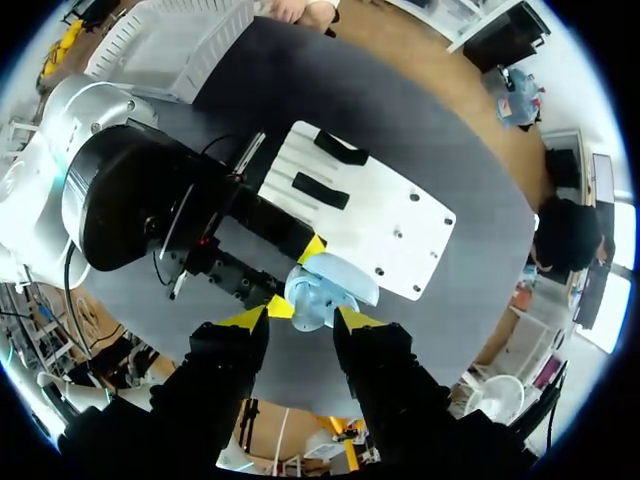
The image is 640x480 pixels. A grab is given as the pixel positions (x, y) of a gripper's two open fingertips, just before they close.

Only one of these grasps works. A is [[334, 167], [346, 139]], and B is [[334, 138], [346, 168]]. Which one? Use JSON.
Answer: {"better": "A", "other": "slips"}

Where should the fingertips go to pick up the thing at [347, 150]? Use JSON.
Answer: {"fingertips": [[331, 165], [344, 138]]}

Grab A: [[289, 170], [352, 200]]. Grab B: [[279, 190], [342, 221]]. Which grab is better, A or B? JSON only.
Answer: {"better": "A", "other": "slips"}

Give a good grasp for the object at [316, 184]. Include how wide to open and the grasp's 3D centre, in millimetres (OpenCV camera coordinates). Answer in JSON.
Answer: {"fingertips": [[310, 206], [325, 177]], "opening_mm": 42, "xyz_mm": [12, -53, 265]}

